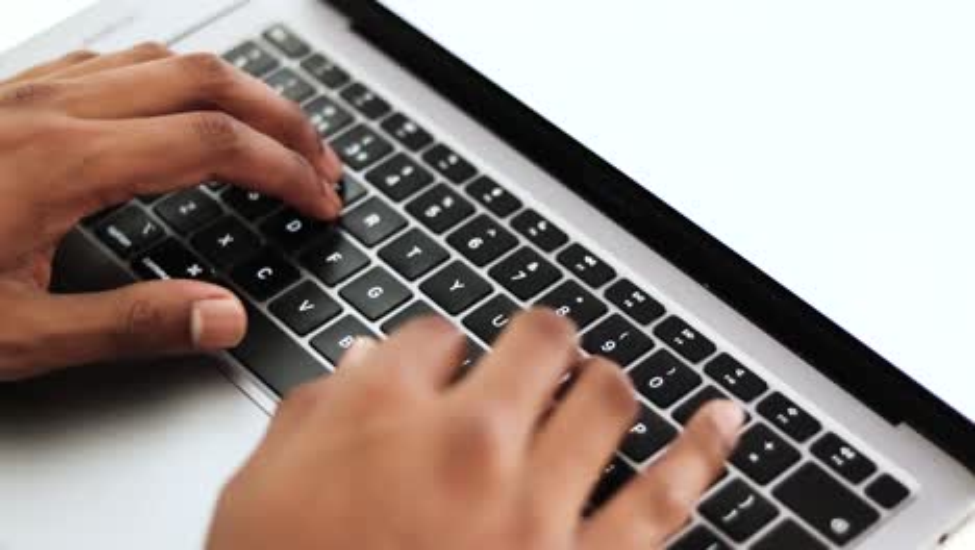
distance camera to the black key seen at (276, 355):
785 millimeters.
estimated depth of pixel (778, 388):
765 millimeters.
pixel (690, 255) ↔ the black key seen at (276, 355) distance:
150 millimeters.
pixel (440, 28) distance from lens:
847 millimeters.
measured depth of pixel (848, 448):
749 millimeters.
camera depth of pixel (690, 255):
798 millimeters.
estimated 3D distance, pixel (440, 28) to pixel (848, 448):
226 millimeters.
